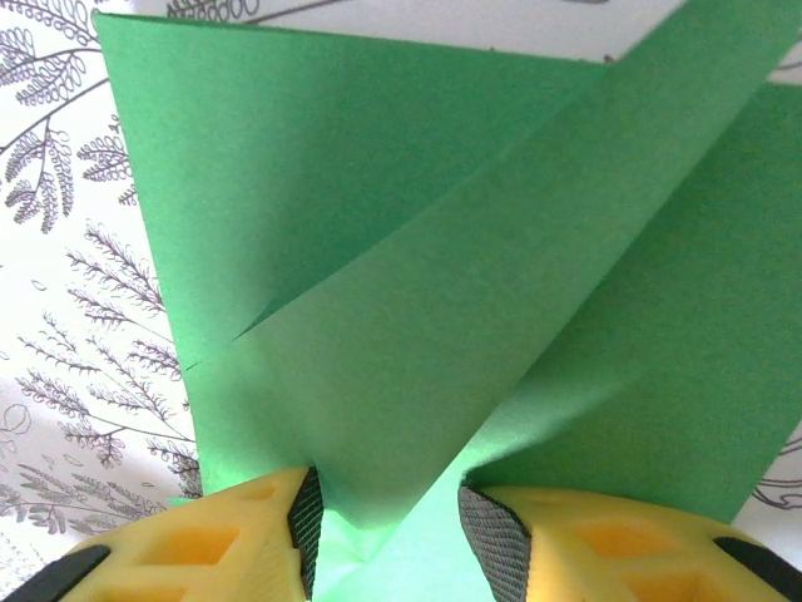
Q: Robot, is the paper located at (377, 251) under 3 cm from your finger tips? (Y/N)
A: N.
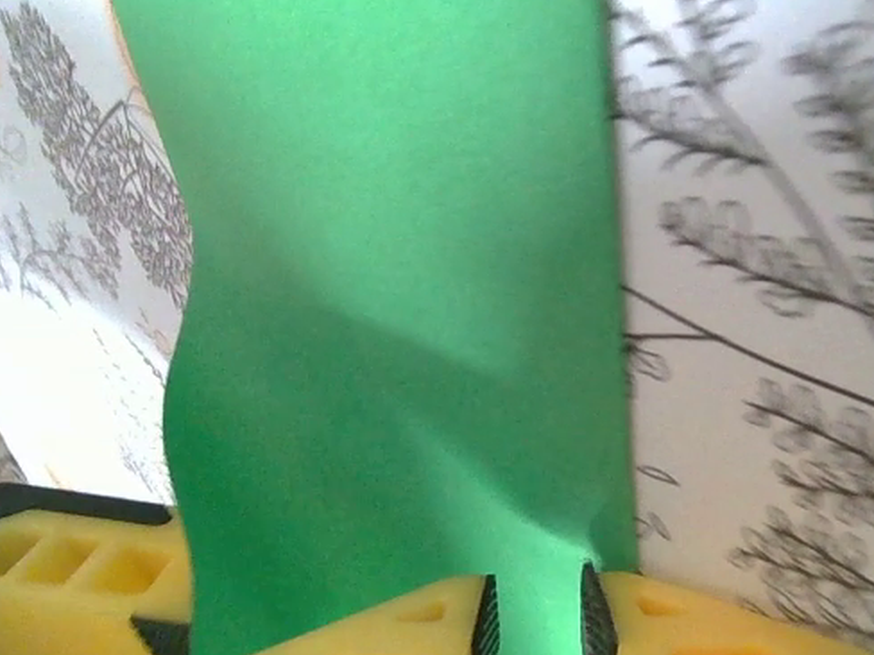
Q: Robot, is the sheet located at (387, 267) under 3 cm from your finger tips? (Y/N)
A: N.
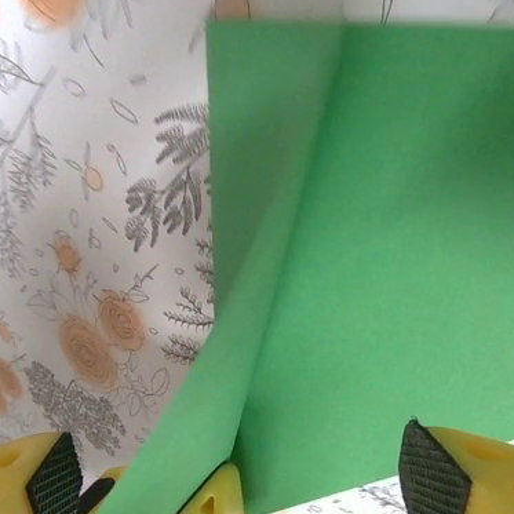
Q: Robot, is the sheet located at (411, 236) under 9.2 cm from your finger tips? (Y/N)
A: Y.
